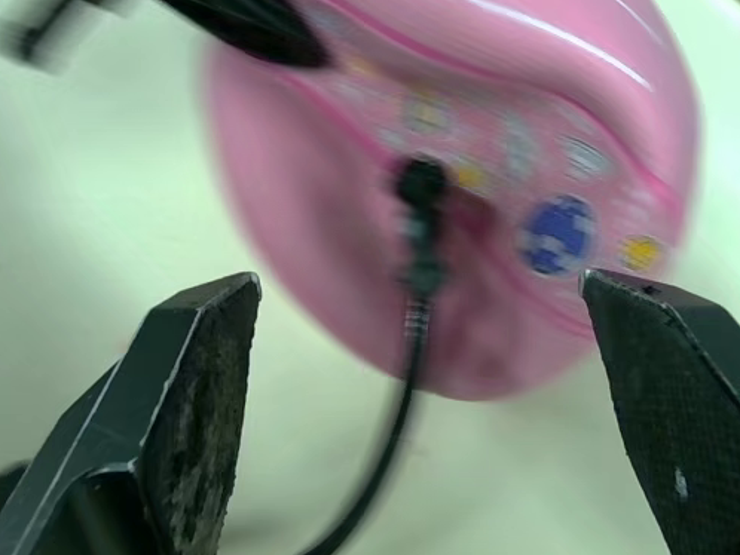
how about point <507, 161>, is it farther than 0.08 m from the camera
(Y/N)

Y.

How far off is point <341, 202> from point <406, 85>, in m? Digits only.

0.046

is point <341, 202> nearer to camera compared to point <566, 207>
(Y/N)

N.

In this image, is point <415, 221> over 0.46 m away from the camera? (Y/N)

N.

